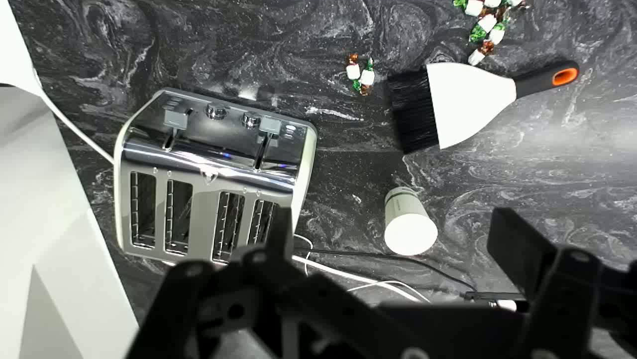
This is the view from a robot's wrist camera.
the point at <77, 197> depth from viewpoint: 70.4 centimetres
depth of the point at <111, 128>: 64.7 centimetres
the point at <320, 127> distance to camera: 64.7 centimetres
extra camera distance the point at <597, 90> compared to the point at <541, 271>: 47.4 centimetres
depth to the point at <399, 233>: 63.0 centimetres
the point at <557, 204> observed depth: 71.6 centimetres
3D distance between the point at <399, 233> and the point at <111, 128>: 53.8 centimetres
